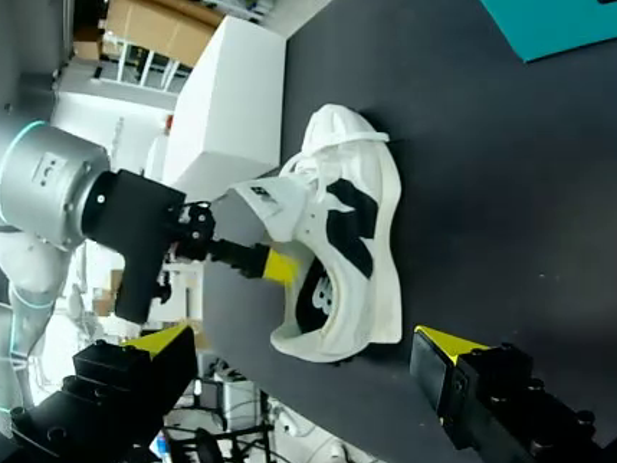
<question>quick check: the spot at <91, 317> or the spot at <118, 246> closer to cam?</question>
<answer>spot at <118, 246></answer>
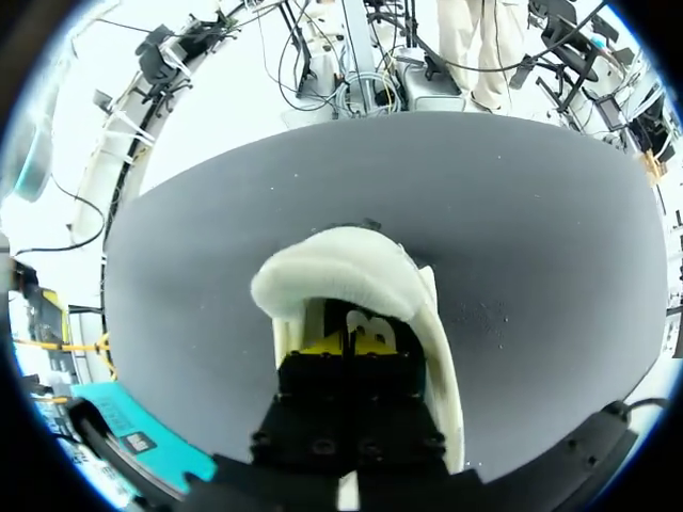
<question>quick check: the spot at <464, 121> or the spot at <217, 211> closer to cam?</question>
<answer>spot at <464, 121></answer>
